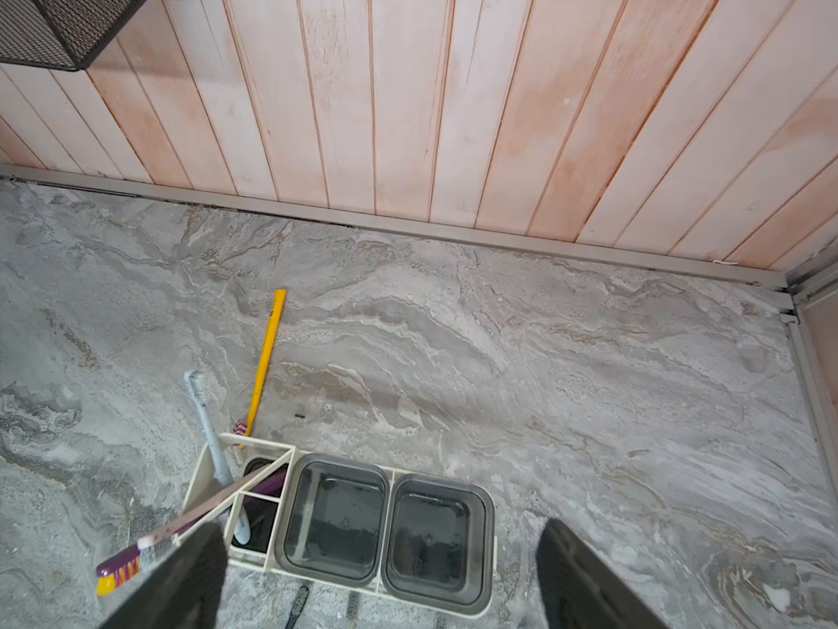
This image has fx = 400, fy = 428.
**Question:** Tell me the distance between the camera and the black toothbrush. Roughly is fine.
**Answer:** approximately 368 mm

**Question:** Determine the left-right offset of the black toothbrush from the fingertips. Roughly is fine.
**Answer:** left by 77 mm

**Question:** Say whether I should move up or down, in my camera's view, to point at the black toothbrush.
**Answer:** down

